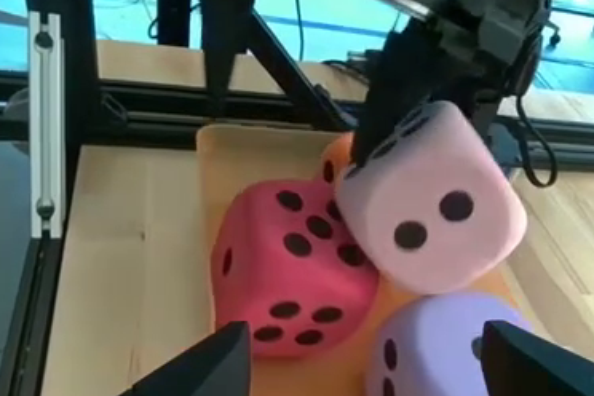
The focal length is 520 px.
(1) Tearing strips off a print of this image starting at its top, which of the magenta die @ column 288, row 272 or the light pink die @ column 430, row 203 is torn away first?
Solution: The light pink die
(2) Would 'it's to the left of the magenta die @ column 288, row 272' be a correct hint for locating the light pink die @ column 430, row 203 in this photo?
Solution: No
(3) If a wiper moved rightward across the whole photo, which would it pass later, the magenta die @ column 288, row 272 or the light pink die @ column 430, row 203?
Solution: The light pink die
